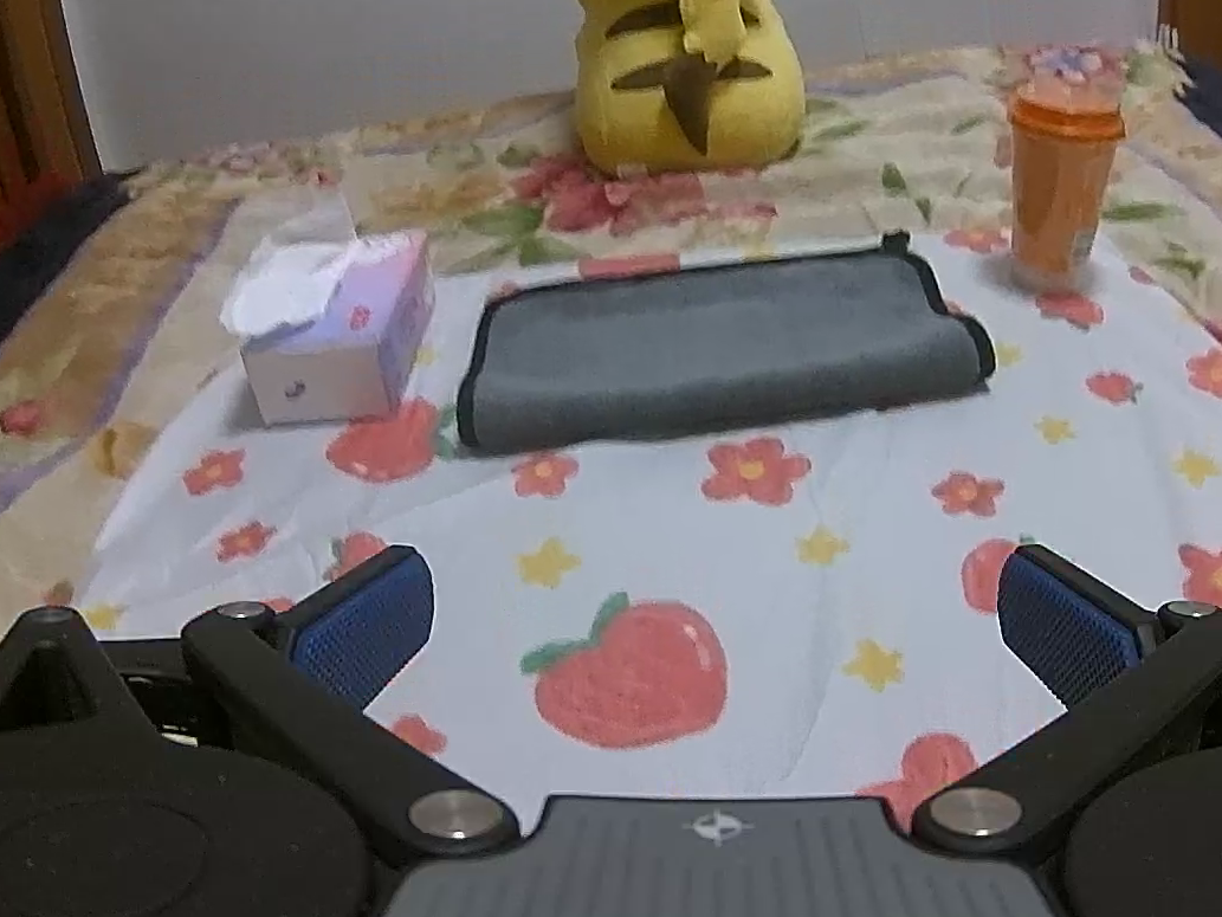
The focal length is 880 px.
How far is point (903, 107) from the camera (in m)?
1.018
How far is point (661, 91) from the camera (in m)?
0.808
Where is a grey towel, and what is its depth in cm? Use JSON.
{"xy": [717, 354], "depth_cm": 52.0}
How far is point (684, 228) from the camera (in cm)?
75.3
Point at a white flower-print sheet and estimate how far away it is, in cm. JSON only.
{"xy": [748, 549], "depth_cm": 39.8}
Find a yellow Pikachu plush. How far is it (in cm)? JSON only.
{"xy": [683, 6], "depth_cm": 77.2}
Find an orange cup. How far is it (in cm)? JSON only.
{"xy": [1061, 188], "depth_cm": 55.6}
